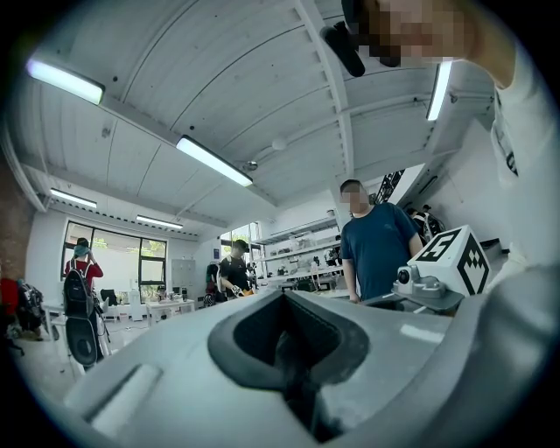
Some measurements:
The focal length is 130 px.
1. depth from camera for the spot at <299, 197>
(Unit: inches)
122.1 inches.
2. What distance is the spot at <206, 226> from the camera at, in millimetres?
4204 millimetres.
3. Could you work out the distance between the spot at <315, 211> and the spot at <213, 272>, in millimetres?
5461 millimetres.
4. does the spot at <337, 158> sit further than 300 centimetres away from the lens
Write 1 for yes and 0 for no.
0
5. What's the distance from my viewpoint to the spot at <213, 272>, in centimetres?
474.4 centimetres.
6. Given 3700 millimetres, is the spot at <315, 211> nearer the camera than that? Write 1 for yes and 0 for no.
0
